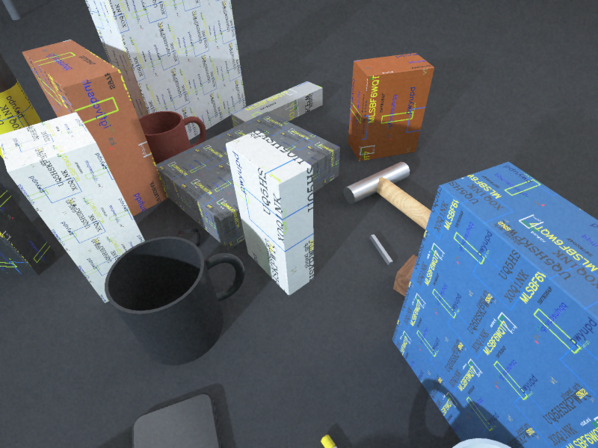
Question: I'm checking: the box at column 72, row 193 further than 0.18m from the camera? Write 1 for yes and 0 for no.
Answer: 1

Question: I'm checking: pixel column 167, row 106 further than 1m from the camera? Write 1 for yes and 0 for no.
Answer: 0

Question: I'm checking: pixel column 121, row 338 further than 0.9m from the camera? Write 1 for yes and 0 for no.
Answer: 0

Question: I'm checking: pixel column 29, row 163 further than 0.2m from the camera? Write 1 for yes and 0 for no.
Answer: 1

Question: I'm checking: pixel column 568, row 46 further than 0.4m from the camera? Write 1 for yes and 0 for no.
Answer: 1

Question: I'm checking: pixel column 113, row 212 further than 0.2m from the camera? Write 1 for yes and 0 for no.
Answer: 1

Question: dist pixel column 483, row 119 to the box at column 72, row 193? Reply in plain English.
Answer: Estimated: 0.699m.

